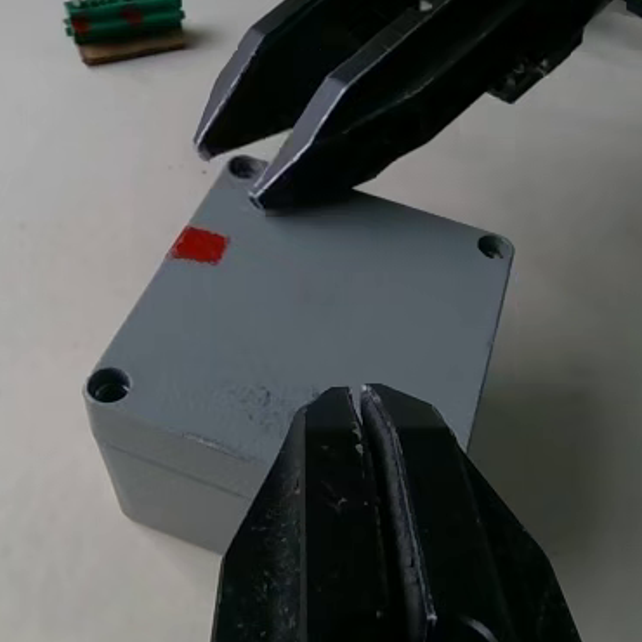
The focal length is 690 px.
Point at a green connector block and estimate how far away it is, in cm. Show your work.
Position in the image: (125, 16)
Edge pixels: (64, 26), (180, 5)
Size in pixels = sqrt((180 - 64)**2 + (26 - 5)**2) = 118 px
Real size ~ 4.7 cm
Distance = focal length * real size / size in pixels = 690 * 4.7 / 118 = 27.5 cm
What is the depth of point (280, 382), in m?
0.132
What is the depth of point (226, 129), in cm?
17.5
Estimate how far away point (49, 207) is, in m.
0.228
